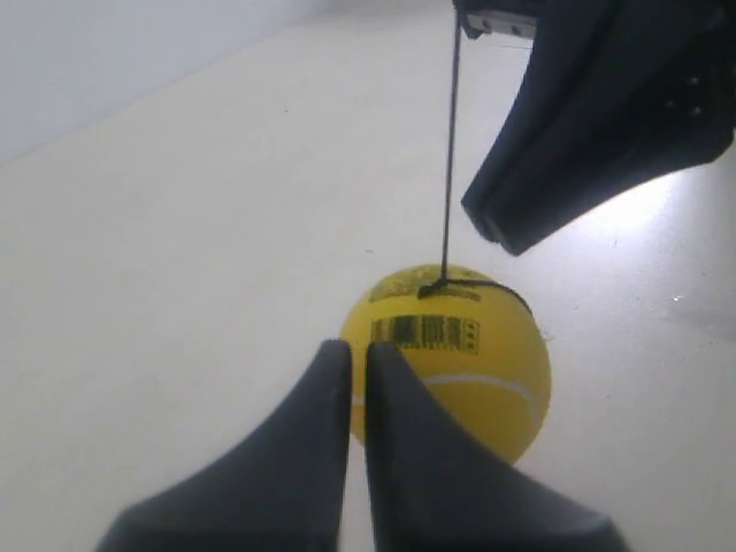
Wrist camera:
Prompt: Not the pixel distance, the real one: how far is the spot at pixel x=687, y=263 from the barcode sticker located at x=427, y=331 (m)? Reply in plain English.
Response: They're about 0.290 metres apart.

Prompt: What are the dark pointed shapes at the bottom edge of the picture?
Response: The gripper's fingers

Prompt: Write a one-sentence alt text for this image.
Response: A yellow ball with a barcode on it sits on a pale surface beyond dark gripper fingers, with a thin dark line reaching down to it.

Prompt: The spot at pixel x=253, y=207: more than 0.9 metres from the lens or not? Answer yes or no.
Response: No

Prompt: The spot at pixel x=48, y=211 vs the barcode sticker located at x=427, y=331: is the first one nearer the camera? Answer yes or no.
Response: No

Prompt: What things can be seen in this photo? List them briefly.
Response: Yellow ball, thin cord or rod, dark gripper fingers, another dark device, pale surface

